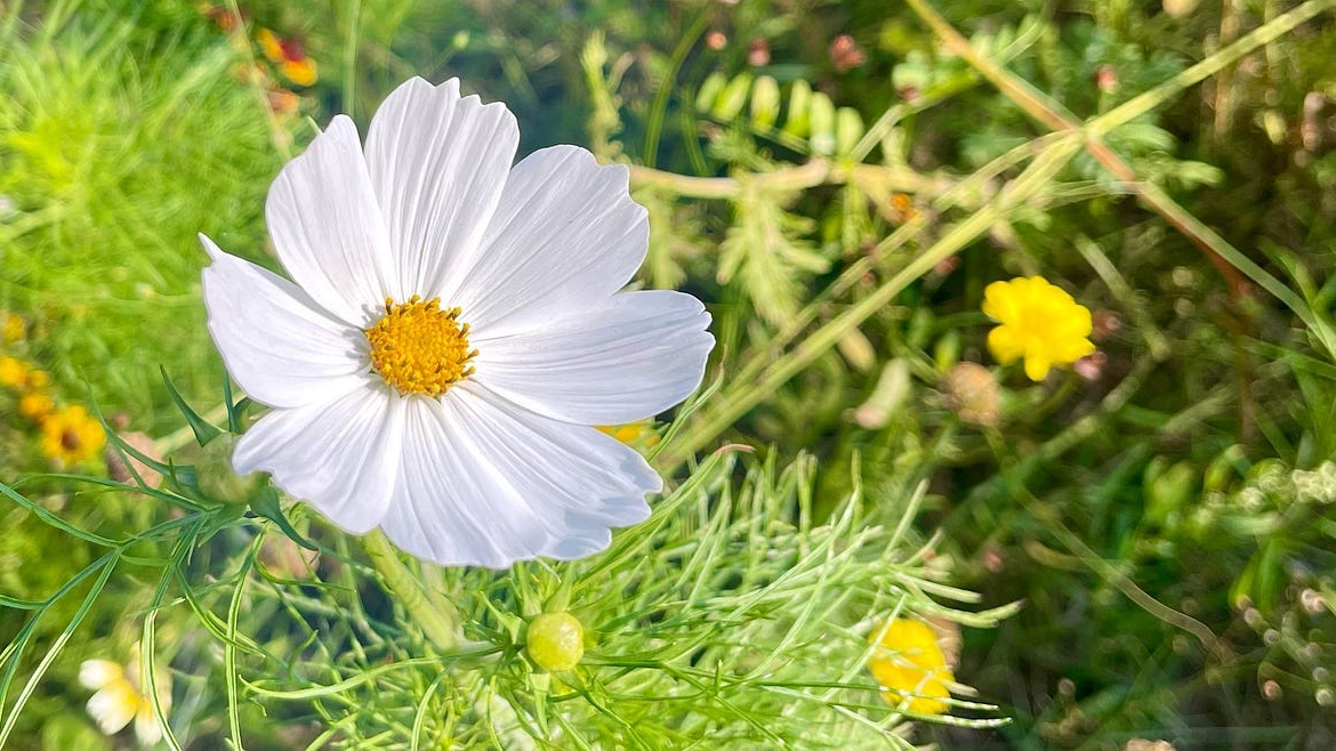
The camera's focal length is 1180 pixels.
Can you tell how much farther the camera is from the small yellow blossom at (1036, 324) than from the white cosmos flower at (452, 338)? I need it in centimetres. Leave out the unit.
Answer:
7
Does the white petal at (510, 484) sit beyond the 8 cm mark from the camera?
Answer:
Yes.
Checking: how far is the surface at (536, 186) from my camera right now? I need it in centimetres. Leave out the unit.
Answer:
17
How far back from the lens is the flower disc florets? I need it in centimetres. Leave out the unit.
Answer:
16
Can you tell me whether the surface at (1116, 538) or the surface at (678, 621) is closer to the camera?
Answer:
surface at (678, 621)
